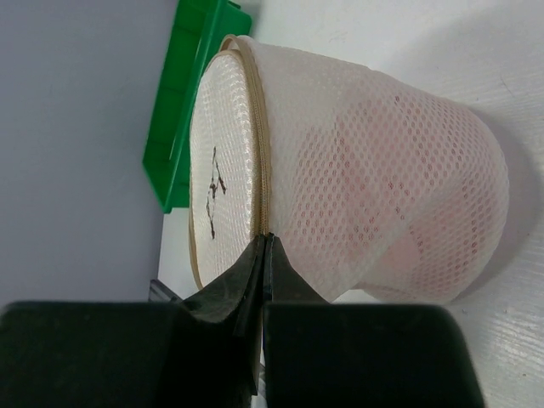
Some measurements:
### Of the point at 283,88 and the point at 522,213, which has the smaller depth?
the point at 283,88

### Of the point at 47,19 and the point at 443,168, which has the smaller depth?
the point at 443,168

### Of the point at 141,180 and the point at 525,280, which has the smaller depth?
the point at 525,280

